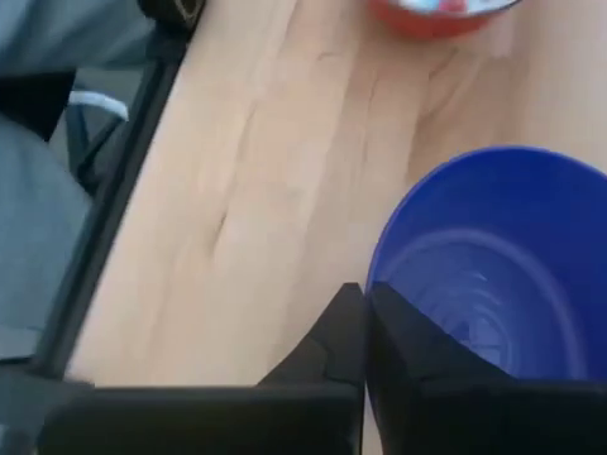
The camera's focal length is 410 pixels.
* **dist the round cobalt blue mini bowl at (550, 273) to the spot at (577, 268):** 0.9 cm.
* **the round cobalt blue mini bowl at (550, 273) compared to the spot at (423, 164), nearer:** The round cobalt blue mini bowl at (550, 273).
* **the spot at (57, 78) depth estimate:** 54.6 cm.
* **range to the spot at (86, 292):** 22.7 cm.
